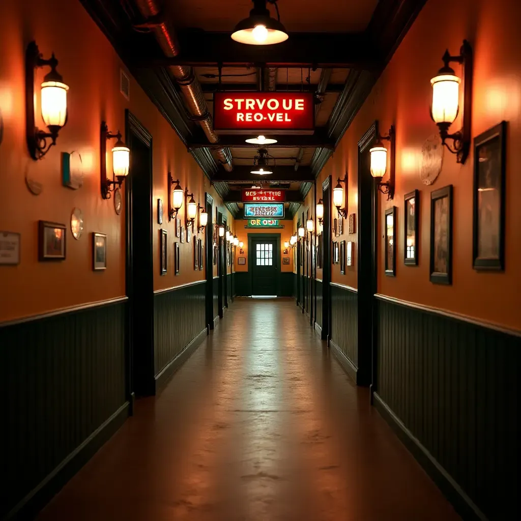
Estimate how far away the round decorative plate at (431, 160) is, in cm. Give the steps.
Opposite edges: (433, 135), (430, 185)
True size ~ 35.9 cm
Apparent size = sqrt((433 - 430)**2 + (185 - 135)**2) = 50 px
Focal length ~ 590 px
Distance = focal length * true size / apparent size = 590 * 35.9 / 50 = 423.6 cm
